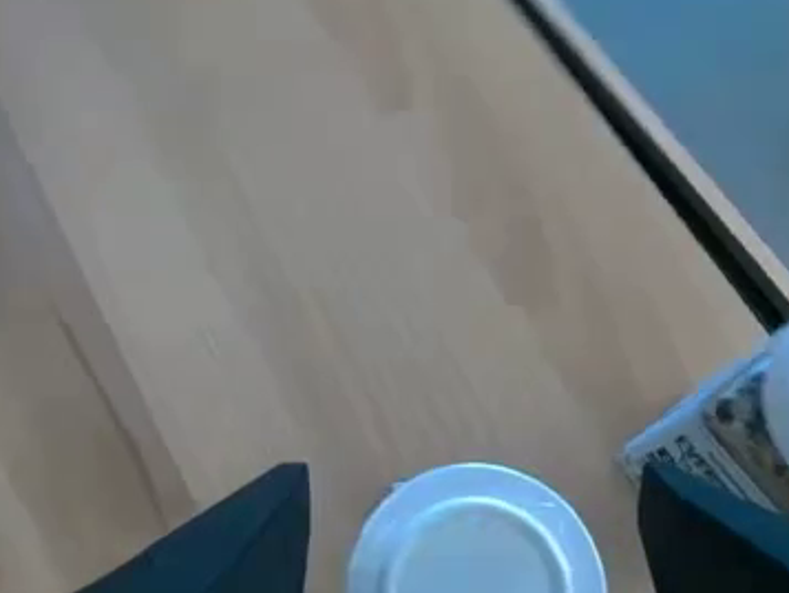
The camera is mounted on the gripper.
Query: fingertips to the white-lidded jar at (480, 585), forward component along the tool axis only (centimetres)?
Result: approximately 0.6 centimeters
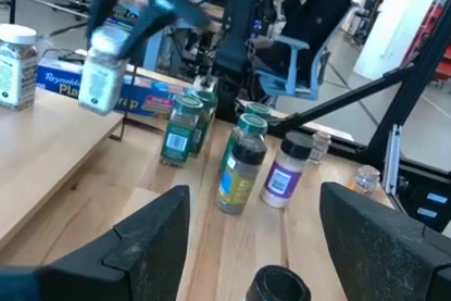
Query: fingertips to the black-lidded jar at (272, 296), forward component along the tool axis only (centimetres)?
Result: approximately 10.3 centimeters
